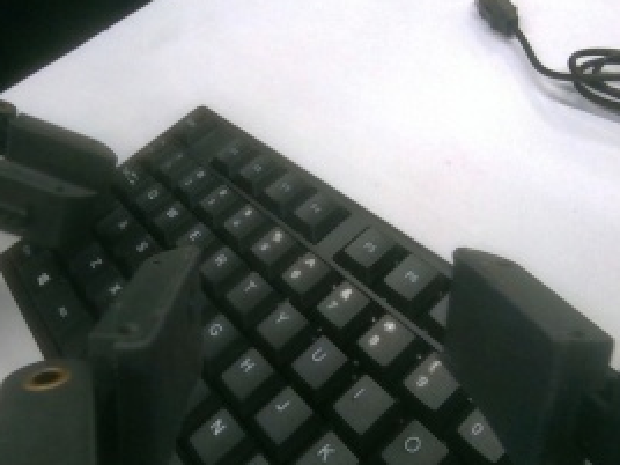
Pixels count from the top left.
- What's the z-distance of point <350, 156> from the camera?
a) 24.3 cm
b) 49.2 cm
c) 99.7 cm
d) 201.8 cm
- a
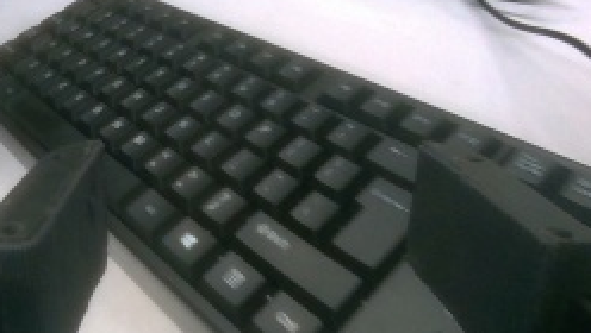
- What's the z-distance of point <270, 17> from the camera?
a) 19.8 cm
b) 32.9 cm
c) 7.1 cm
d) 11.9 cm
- b
